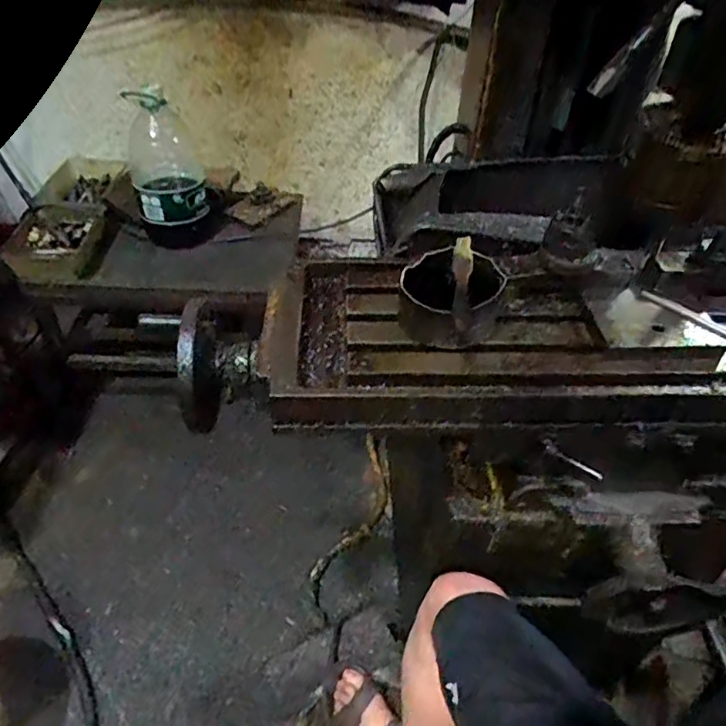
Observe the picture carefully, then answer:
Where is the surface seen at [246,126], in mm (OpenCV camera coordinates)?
(-343, -695, 1688)

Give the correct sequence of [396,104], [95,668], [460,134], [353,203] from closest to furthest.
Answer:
[460,134] → [95,668] → [396,104] → [353,203]

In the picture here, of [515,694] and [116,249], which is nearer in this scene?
[515,694]

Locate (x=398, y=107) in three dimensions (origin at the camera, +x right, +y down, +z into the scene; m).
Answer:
(0.099, -0.718, 1.613)

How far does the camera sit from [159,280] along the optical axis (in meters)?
1.46

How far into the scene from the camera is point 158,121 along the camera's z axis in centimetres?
130.5

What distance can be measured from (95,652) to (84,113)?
142.9cm

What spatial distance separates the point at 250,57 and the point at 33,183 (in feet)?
2.72

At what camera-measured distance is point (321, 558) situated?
135.8 centimetres

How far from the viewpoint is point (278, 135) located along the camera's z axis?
1711 mm

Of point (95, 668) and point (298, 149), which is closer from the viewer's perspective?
point (95, 668)

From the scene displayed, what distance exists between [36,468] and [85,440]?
13.5 centimetres

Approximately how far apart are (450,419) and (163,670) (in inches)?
37.55

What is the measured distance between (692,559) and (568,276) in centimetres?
59.1

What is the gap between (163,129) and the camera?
4.360 ft

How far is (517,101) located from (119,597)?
126.4cm

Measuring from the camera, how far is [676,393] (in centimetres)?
58.4

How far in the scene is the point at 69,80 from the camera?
63.04 inches

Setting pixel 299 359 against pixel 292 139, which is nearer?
pixel 299 359

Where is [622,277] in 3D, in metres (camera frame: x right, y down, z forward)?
(0.290, -0.096, 0.642)

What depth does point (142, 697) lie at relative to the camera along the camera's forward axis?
3.738 feet

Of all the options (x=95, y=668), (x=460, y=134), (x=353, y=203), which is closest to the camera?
(x=460, y=134)

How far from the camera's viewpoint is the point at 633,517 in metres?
0.68
